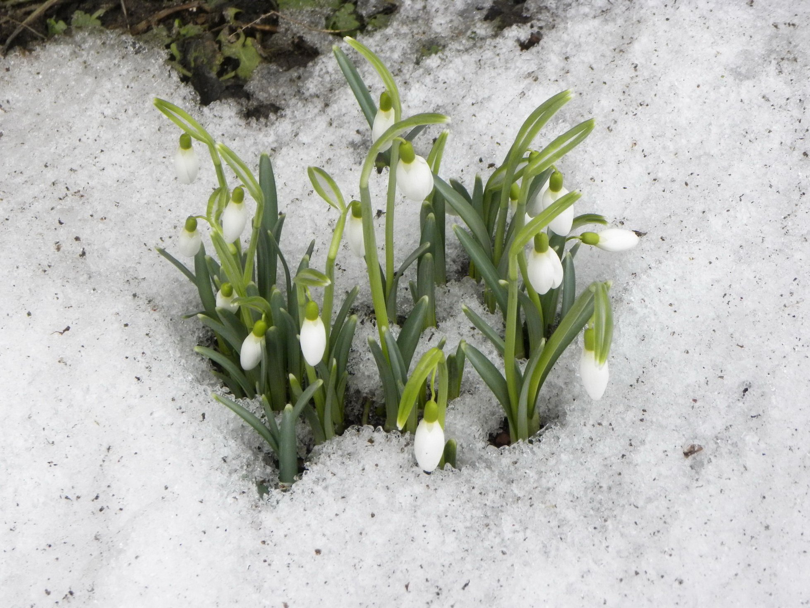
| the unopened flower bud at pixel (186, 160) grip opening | 0.8cm |
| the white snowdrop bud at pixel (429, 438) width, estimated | 1.0cm |
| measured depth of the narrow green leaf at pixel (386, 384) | 40.3cm |
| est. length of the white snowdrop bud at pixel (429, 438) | 2.3cm |
